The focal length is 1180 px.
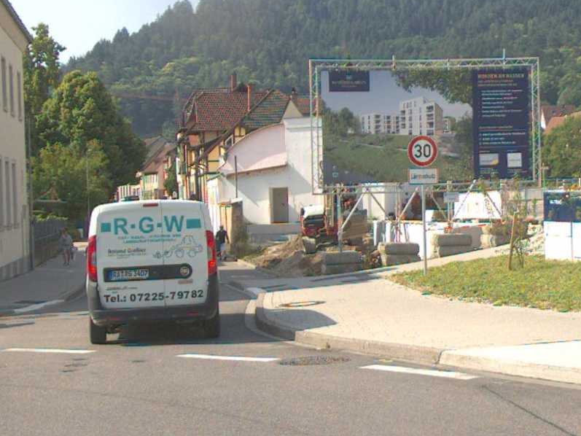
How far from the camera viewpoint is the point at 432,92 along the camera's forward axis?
33.2 m

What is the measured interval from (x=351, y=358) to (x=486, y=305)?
3.38m

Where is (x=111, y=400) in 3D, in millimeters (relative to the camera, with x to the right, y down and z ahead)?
(-1505, 1475, 10181)

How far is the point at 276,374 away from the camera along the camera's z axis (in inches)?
453

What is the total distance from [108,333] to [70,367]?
318 cm

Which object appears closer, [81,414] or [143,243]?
[81,414]

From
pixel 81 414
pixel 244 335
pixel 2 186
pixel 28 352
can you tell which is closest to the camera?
pixel 81 414

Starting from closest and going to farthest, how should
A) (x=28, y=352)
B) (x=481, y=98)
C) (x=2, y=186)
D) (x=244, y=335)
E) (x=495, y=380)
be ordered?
(x=495, y=380) < (x=28, y=352) < (x=244, y=335) < (x=481, y=98) < (x=2, y=186)

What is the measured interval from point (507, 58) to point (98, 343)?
20.4 metres

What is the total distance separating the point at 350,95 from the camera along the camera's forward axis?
3303 centimetres

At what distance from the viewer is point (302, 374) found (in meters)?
11.5

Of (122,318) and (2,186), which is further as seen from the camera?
(2,186)

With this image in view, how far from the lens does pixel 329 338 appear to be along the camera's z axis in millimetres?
14647

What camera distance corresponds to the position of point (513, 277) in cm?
1882

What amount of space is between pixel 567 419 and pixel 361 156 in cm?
2468

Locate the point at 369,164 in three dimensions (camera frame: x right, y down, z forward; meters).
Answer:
(2.22, -1.44, 33.08)

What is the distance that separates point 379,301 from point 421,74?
16.6m

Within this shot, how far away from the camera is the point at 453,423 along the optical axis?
849 cm

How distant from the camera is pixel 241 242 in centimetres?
5817

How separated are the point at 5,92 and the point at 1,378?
33.3m

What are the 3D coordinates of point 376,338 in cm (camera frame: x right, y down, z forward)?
(99, 132, 1348)

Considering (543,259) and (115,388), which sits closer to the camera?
(115,388)

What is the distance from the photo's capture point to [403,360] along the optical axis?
40.2 ft
